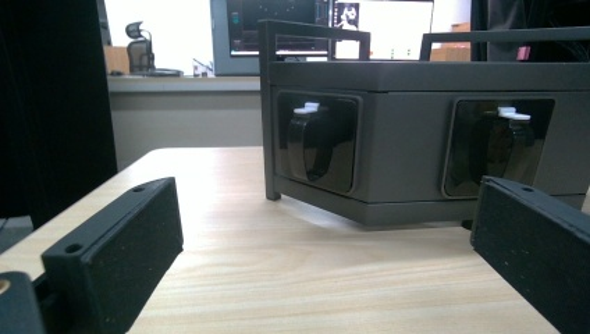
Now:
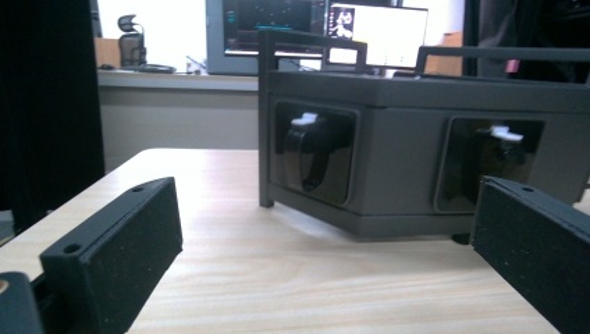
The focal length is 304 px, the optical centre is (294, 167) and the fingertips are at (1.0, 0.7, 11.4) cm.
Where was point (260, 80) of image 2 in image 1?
[261, 72]
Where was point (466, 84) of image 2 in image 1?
[470, 64]
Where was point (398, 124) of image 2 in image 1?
[401, 109]
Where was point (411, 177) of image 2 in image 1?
[417, 163]
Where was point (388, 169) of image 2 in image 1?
[393, 155]
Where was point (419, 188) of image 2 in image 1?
[426, 174]
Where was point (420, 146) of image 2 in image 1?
[425, 131]
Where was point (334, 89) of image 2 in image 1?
[335, 76]
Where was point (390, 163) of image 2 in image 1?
[395, 149]
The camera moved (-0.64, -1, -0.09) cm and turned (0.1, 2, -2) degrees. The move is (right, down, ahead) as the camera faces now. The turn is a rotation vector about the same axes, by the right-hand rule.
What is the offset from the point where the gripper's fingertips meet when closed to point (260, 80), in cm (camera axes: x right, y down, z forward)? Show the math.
In image 1: (261, 72)
Lens distortion: small
Without the rotation = (261, 72) rotated by (-0.1, -2, 2) degrees = (254, 71)
Shift in y = 71 − 80 = -9 px, too small to triangulate
Depth by eye ≈ 34.8 cm
Right of the camera = (x − centre x) × depth ÷ focal length = (260 − 294) × 34.8 ÷ 304 = -3.9 cm
Down from the camera = (y − centre y) × depth ÷ focal length = (80 − 167) × 34.8 ÷ 304 = -10.0 cm
Offset = (right, down, depth) − fingertips = (-3.9, -10.0, 34.8) − (1.0, 0.7, 11.4) = (-4.9, -10.7, 23.4) cm
Would closing now pinch that exact spot? no
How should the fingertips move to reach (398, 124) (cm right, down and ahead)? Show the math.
In image 1: (401, 109)
Lens distortion: small, but the parallax is too slight for a reliable depth
Depth by eye ≈ 28.0 cm
Right of the camera = (x − centre x) × depth ÷ focal length = (398 − 294) × 28.0 ÷ 304 = 9.6 cm
Down from the camera = (y − centre y) × depth ÷ focal length = (124 − 167) × 28.0 ÷ 304 = -4.0 cm
Offset = (right, down, depth) − fingertips = (9.6, -4.0, 28.0) − (1.0, 0.7, 11.4) = (8.6, -4.7, 16.6) cm
Would closing now pinch that exact spot? no
